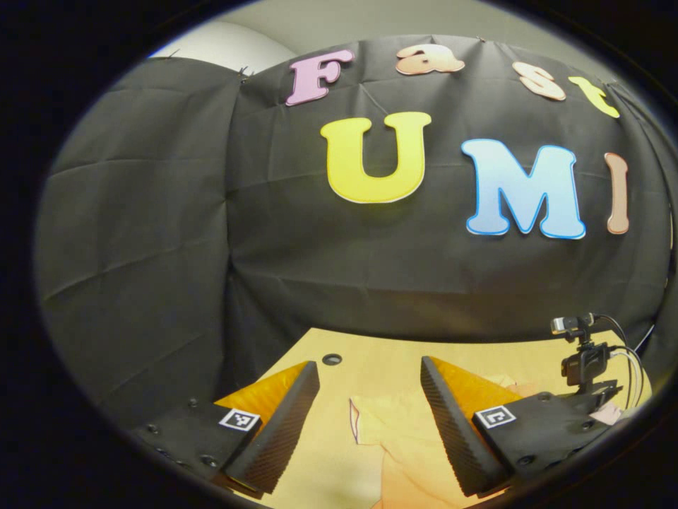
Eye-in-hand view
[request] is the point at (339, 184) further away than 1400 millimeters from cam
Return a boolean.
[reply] False
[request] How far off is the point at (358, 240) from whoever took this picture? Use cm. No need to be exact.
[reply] Roughly 71 centimeters.
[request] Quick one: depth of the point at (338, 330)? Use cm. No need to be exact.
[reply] Roughly 77 centimeters.
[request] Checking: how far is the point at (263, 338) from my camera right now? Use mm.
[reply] Roughly 958 millimeters.
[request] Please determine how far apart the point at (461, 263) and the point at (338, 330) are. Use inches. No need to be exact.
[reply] Roughly 19 inches.
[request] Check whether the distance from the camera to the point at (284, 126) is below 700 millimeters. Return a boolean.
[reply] False
